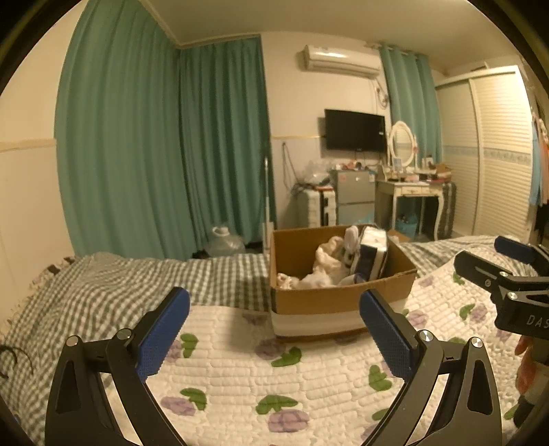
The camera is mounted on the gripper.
**Question:** How far is the open cardboard box near (322, 302) from me, looking through this camera (centimetres)? Answer in JSON.
**Answer:** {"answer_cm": 24.8}

**Question:** Find the distance between the bed stand green curtains near (153, 154) and the camera. I need it in centimetres. Answer in JSON.
**Answer:** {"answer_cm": 132.1}

**Question:** Who's farther from the camera here, the grey checked sheet near (136, 278) or the wrapped white-and-dark tissue pack near (373, 254)? Answer in JSON.
**Answer:** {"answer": "grey checked sheet"}

**Question:** Can you tell if the spot at pixel (173, 100) is more than 90 cm away from the camera? Answer in JSON.
**Answer:** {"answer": true}

**Question:** Estimate depth: the spot at pixel (406, 200). I need it in centimetres. Answer in JSON.
**Answer:** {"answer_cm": 204.5}

**Question:** Ranking the spot at pixel (295, 285) and the spot at pixel (215, 54) by distance from the camera, which comes out farther? Answer in JSON.
**Answer:** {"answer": "spot at pixel (215, 54)"}

**Question:** Pick the farther one: the spot at pixel (357, 382) or the spot at pixel (301, 162). Answer in JSON.
**Answer:** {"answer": "spot at pixel (301, 162)"}

**Question:** Need depth of the spot at pixel (202, 302) from the camera. I need it in centimetres. Answer in JSON.
**Answer:** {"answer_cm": 38.7}

